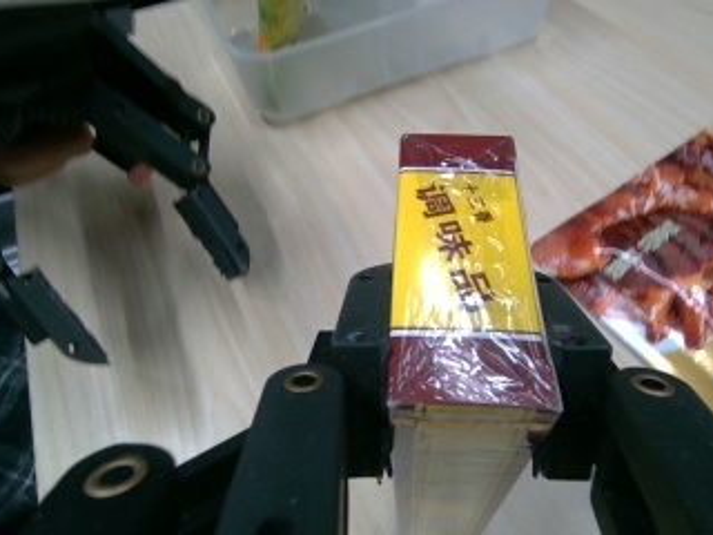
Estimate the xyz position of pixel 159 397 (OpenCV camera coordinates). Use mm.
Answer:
(-83, 55, 212)

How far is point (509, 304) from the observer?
0.073 m

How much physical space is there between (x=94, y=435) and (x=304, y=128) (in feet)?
0.658

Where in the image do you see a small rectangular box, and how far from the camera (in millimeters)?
[471, 302], 74 millimeters

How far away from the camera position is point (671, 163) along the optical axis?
248mm

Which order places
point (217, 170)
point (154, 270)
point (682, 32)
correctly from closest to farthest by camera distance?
point (154, 270)
point (217, 170)
point (682, 32)

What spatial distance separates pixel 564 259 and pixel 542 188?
0.051 meters

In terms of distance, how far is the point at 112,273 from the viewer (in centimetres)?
25.6

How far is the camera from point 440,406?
2.54 inches

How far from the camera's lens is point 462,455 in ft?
0.248

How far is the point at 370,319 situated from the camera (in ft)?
0.270

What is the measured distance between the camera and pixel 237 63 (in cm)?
27.4

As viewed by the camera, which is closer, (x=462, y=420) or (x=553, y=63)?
(x=462, y=420)

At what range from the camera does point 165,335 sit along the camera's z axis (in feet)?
0.754

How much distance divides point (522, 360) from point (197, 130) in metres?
0.181

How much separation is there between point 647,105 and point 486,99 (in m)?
0.100

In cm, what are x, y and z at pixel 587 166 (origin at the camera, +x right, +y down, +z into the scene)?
(13.0, -5.7, 26.1)

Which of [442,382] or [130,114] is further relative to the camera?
[130,114]
